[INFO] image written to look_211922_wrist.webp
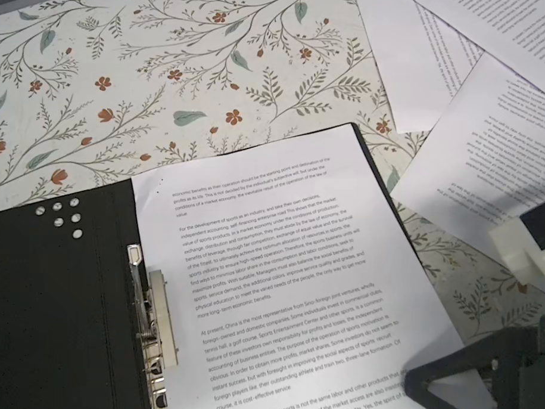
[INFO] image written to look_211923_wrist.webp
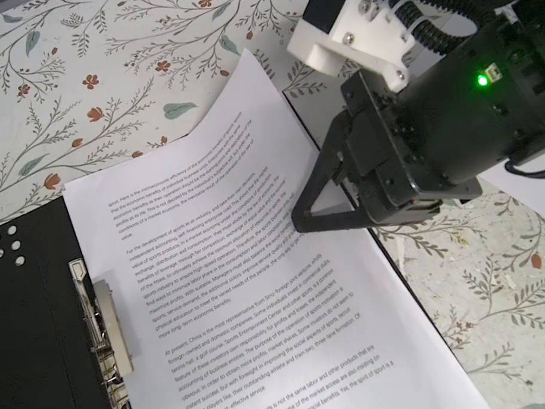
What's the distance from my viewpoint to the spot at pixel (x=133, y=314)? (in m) 0.294 meters.
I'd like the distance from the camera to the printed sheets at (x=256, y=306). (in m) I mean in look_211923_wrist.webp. The camera is 0.298 meters from the printed sheets at (x=256, y=306).
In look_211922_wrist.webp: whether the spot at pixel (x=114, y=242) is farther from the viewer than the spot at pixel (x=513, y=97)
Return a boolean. False
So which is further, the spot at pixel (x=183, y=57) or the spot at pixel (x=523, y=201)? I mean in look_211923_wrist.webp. The spot at pixel (x=183, y=57), I'd say.
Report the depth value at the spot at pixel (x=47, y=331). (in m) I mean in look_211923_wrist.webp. The camera is 0.292 meters from the spot at pixel (x=47, y=331).
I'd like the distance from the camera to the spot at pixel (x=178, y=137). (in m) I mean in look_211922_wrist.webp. It's roughly 0.382 meters from the lens.
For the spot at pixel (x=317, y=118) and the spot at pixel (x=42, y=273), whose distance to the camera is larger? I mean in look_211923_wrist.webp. I'd go with the spot at pixel (x=317, y=118).
